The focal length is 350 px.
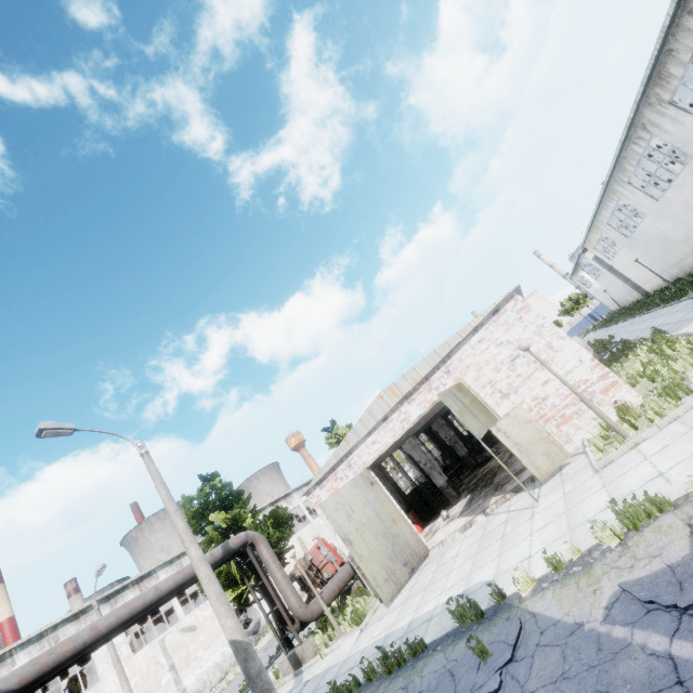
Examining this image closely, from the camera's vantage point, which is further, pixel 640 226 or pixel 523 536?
pixel 640 226

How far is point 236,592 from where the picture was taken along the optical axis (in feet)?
48.3

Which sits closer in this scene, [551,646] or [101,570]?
[551,646]

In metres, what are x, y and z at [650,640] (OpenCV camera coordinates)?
(3.29, 3.18, 3.75)

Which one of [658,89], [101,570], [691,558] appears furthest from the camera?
[101,570]

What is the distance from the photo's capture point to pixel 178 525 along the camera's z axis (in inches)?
408

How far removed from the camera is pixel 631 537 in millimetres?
5309

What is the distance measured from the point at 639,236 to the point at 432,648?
31.3 metres

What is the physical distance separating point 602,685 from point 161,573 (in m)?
34.8

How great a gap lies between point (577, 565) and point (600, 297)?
184 ft

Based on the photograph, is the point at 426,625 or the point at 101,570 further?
the point at 101,570

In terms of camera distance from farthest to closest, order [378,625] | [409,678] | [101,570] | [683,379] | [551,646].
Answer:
[101,570], [378,625], [683,379], [409,678], [551,646]

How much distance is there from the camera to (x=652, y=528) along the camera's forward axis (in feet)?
16.8

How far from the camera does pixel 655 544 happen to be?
492 cm

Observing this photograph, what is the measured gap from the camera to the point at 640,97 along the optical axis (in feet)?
48.7

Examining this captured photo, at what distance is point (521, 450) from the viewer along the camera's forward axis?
10703 mm

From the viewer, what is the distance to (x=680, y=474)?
5.88 meters

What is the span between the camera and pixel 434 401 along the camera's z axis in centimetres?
1338

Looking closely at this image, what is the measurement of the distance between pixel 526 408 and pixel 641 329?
52.5ft

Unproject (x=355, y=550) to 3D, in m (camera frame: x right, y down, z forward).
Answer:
(0.33, 7.22, 12.26)

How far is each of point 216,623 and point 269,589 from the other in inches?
836

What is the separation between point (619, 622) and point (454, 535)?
943cm

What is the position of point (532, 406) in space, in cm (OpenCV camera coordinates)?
(631, 204, 1177)
